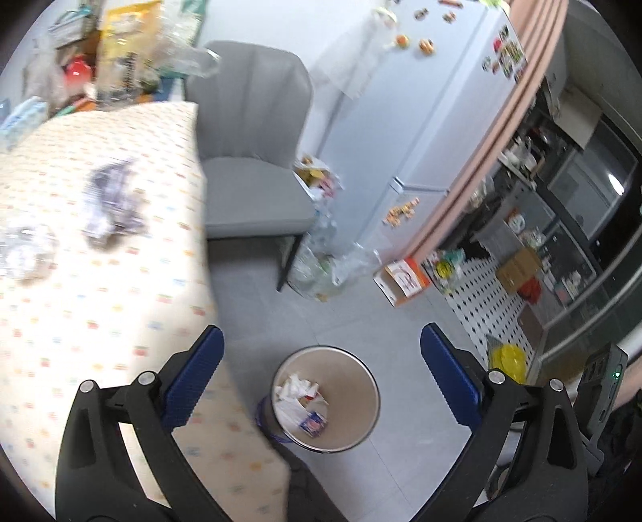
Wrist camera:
what is the distance from camera to the orange-white box at (403,279) minus the distance to the crumpled grey-purple wrapper at (114,197)
I need it in cm. The orange-white box at (403,279) is farther by 112.5cm.
how far away is the pink doorframe at (482,161) from the camera in this shot
I need it in cm. The pink doorframe at (482,161) sits about 95.1cm away.
Would you say the grey padded chair at (249,169) is behind the round beige trash bin at (361,402), depth-wise, from the camera's view? Return a boolean. True
Can you see whether the spot at pixel (352,278) or the white fridge at (401,121) is farther from the camera? The spot at pixel (352,278) is deeper.
What distance is the spot at pixel (244,193) from the camera at, in cm? Roughly 74.4cm from the viewpoint.
please estimate depth for the spot at pixel (235,83)
I need it in cm. It's roughly 68.7cm from the lens.
Nearer to camera: the spot at pixel (236,83), or the spot at pixel (386,279)? That's the spot at pixel (236,83).
Can you tell how far the spot at pixel (264,259) is from the camera, in cm? 115.4cm.
